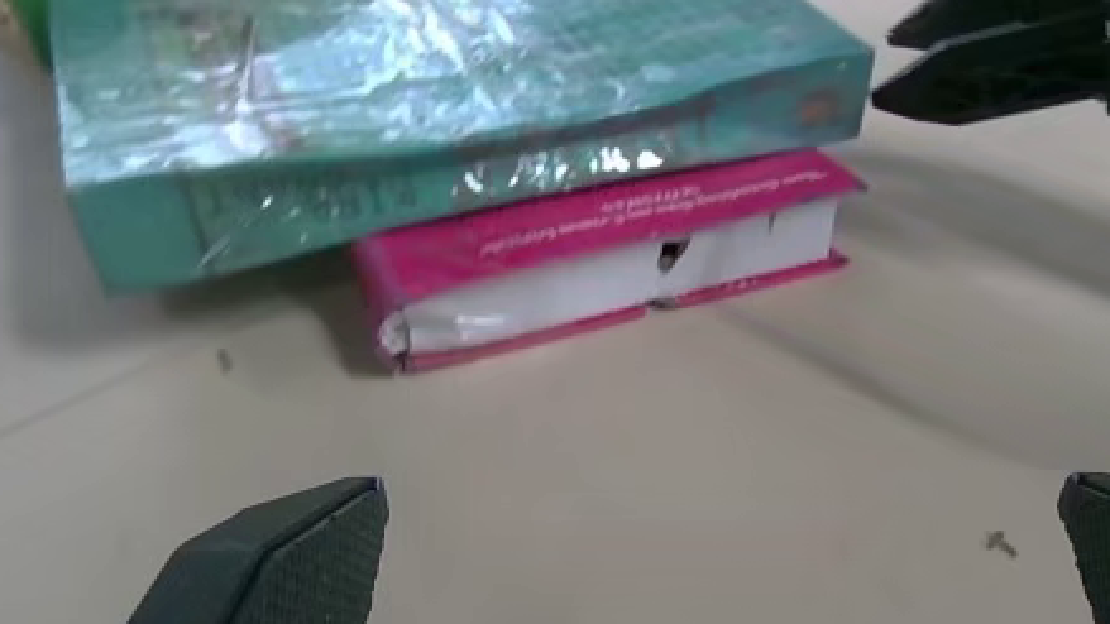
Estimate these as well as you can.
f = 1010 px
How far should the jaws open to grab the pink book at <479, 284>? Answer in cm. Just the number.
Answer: 3.9
